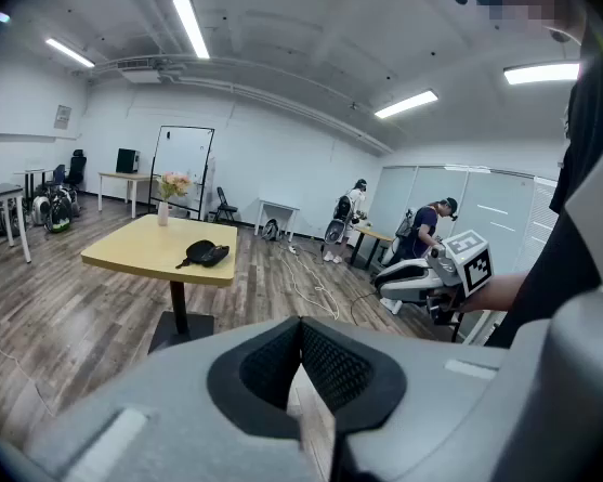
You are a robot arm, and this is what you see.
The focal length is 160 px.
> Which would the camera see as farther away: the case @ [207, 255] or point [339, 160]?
Point [339, 160]
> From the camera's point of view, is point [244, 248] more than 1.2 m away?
Yep
